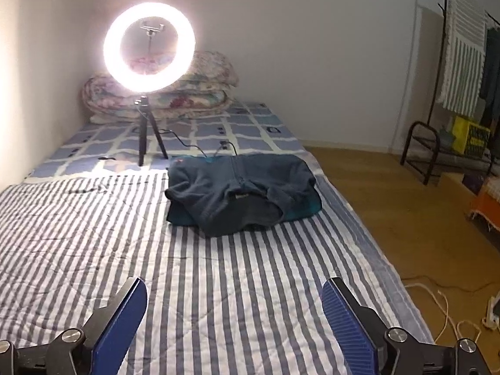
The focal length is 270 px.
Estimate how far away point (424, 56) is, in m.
1.519
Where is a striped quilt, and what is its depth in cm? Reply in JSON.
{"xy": [240, 333], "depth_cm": 32.9}
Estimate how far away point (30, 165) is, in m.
0.769
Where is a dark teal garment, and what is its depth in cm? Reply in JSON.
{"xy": [244, 194], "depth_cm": 49.6}
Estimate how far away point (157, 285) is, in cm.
39.0
